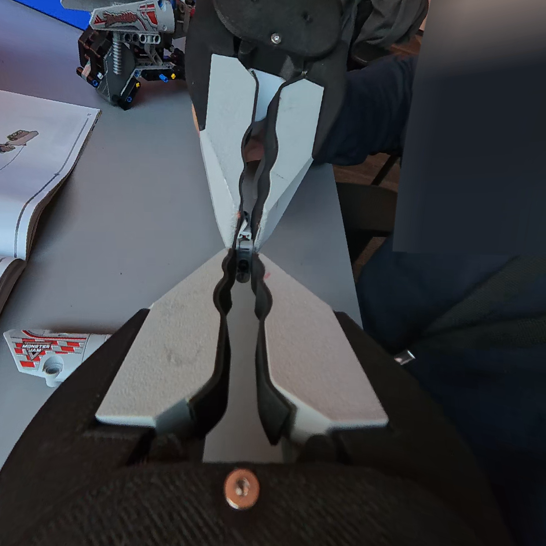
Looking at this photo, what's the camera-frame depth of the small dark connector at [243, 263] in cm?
About 15.0 cm.
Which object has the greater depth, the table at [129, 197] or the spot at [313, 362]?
The table at [129, 197].
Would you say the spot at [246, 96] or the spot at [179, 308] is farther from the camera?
The spot at [246, 96].
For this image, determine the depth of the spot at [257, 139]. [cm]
About 21.6 cm.
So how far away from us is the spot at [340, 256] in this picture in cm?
About 26.1 cm.
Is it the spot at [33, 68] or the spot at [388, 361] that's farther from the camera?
The spot at [33, 68].
